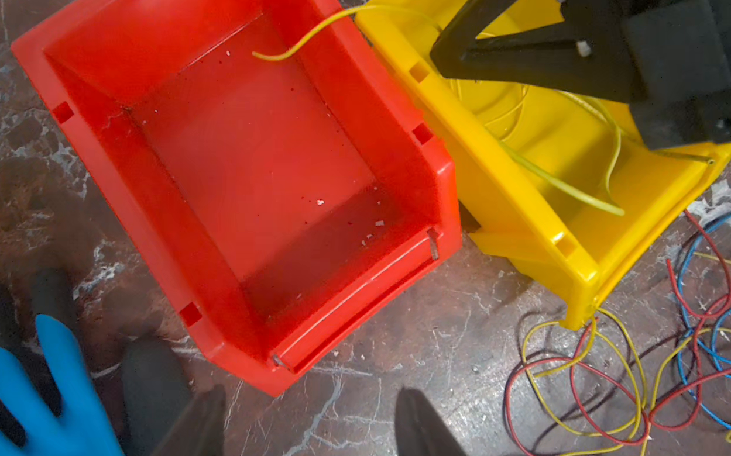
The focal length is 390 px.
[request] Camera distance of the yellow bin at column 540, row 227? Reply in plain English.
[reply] Seen from the camera, the yellow bin at column 540, row 227 lies at a depth of 173 mm.
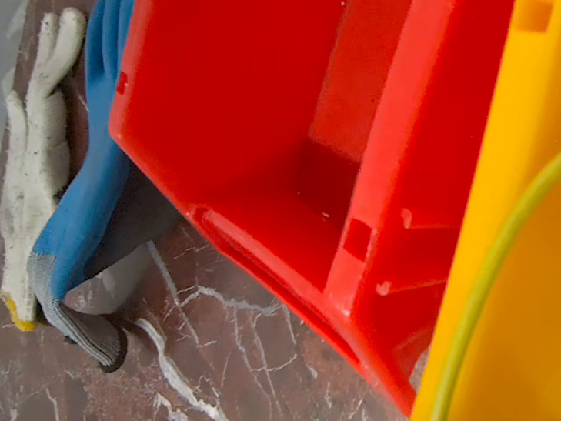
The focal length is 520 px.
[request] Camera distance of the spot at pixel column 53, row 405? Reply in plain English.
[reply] Seen from the camera, the spot at pixel column 53, row 405 lies at a depth of 438 mm.
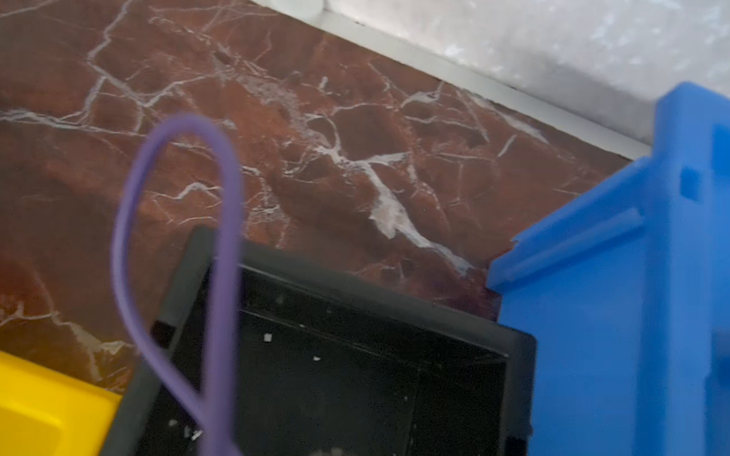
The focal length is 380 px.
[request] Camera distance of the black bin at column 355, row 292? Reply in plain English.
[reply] Seen from the camera, the black bin at column 355, row 292 lies at a depth of 127 mm.
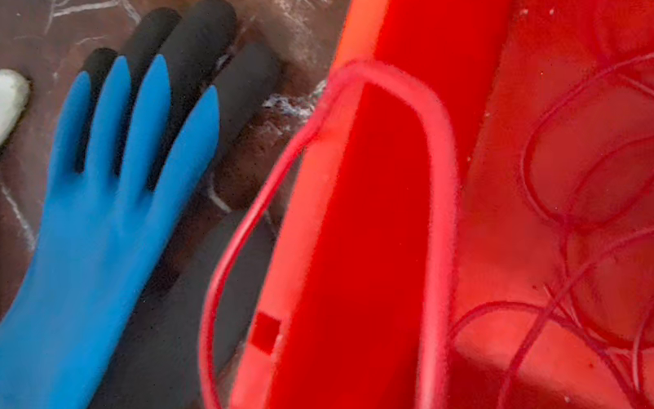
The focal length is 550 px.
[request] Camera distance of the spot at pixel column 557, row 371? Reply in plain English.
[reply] Seen from the camera, the spot at pixel column 557, row 371 lies at a depth of 160 mm.
